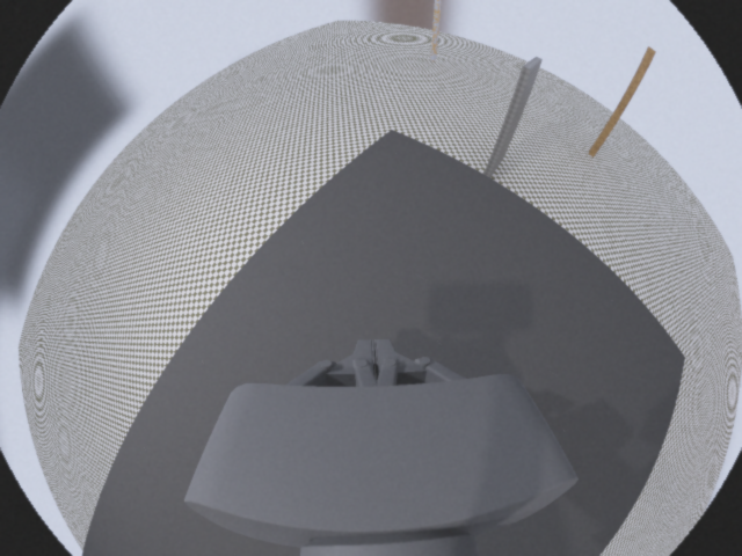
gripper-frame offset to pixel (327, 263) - 3.9 centimeters to the left / 0.2 centimeters up / 12.4 centimeters forward.
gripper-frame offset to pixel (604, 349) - 25.3 centimeters to the right / 6.2 centimeters down / 3.0 centimeters forward.
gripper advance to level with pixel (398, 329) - 7.5 centimeters.
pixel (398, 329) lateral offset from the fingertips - 2.4 centimeters to the right.
